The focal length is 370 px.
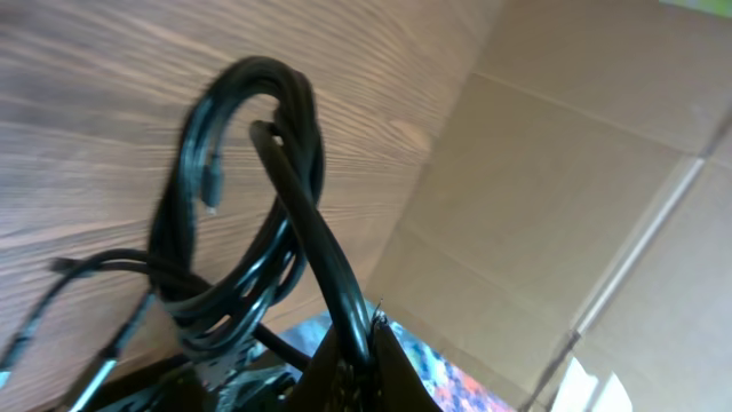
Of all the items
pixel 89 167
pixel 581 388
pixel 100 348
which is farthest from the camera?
pixel 581 388

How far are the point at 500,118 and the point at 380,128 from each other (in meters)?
0.317

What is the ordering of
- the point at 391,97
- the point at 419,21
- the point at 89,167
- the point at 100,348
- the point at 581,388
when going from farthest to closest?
1. the point at 581,388
2. the point at 391,97
3. the point at 419,21
4. the point at 100,348
5. the point at 89,167

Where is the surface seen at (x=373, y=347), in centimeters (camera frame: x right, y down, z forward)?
(0.1, 2.9, 7.6)

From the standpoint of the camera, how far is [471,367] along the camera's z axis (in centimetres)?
83.5

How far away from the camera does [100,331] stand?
35.6cm

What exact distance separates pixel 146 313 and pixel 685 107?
86.9cm

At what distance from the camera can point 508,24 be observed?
0.765 metres

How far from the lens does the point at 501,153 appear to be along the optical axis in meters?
0.781

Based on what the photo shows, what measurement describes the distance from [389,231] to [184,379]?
1.778 feet

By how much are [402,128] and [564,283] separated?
44.7 cm

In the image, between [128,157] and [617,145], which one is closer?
[128,157]

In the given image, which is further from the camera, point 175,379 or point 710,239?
point 710,239

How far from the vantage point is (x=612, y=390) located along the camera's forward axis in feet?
2.321

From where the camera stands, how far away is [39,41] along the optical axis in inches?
8.65

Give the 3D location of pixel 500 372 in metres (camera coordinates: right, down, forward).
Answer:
(0.290, 0.361, 0.805)

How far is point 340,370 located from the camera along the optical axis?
0.067m

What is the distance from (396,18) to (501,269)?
54.7cm

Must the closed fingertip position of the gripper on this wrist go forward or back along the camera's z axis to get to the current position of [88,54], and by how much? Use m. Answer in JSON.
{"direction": "forward", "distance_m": 0.146}

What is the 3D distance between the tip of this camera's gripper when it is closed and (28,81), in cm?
26.7

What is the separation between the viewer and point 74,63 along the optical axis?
9.39 inches

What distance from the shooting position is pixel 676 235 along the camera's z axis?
65.0 cm

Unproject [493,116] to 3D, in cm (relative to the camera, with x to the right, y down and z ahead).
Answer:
(26.8, -19.2, 78.5)

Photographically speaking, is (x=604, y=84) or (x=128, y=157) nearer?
(x=128, y=157)

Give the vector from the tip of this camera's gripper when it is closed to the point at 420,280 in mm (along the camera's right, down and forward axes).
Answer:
(127, 142, 787)

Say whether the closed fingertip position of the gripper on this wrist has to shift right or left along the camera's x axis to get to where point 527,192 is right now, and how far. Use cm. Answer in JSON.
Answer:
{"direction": "right", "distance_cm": 33.0}

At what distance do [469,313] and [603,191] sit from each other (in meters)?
0.369
